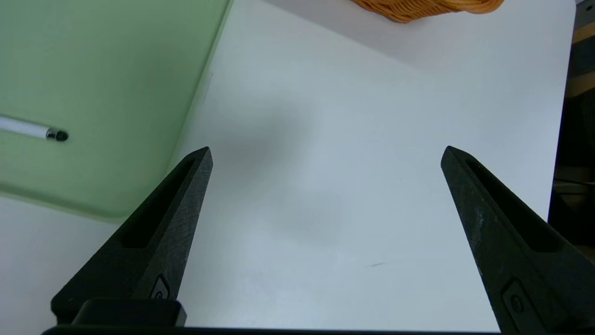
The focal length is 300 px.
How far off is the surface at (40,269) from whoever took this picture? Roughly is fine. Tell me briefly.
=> The distance from the camera to the surface at (40,269) is 0.21 meters.
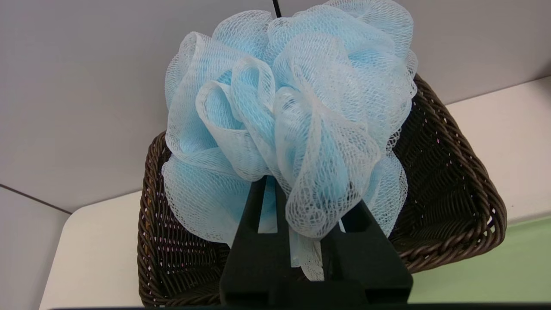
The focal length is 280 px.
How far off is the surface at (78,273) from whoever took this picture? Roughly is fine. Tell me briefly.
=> The distance from the camera to the surface at (78,273) is 0.38 meters.
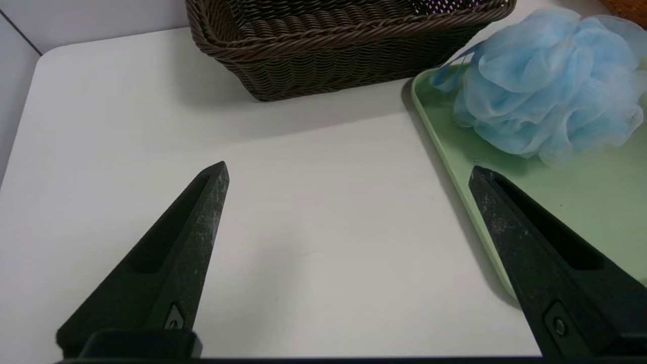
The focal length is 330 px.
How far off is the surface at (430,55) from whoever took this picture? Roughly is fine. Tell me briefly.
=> The distance from the camera to the surface at (430,55) is 0.34 meters.
